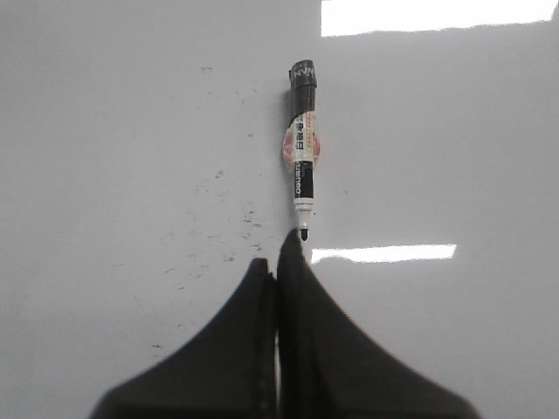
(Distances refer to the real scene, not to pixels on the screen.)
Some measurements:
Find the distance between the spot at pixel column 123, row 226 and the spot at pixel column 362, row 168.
About 192 mm.
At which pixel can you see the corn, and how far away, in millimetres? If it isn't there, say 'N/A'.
N/A
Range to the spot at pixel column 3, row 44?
About 364 mm.
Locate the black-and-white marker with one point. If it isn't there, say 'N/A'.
column 303, row 149
